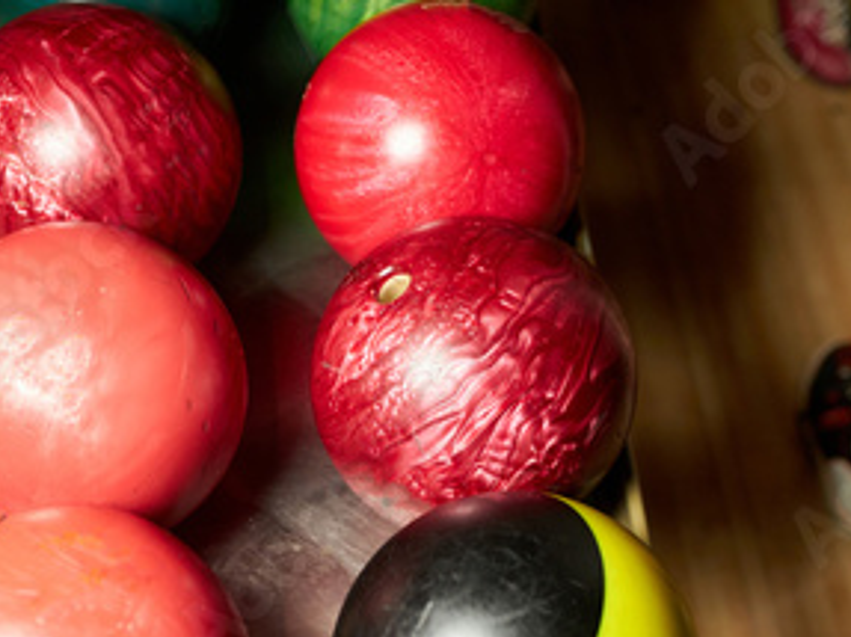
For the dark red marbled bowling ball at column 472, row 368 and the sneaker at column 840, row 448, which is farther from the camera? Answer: sneaker
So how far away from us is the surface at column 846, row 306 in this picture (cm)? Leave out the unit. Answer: 182
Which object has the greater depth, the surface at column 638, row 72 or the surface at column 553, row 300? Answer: surface at column 638, row 72
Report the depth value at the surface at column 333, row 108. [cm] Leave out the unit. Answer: 125
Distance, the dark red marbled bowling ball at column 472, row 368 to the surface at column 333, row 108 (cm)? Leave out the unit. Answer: 27
